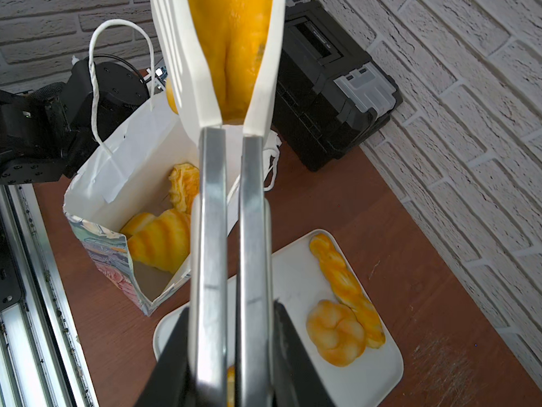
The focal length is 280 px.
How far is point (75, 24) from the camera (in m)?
0.57
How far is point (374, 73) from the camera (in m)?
0.57
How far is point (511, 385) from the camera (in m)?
0.54
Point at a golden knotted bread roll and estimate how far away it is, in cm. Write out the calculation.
Position in the image: (336, 334)
Endpoints: (315, 344), (356, 319)
Apparent size = √((356 − 315)² + (344 − 319)²) = 48 px
Physical size ≈ 8.3 cm
Depth = focal length × physical size / apparent size = 280 × 8.3 / 48 = 48.4 cm
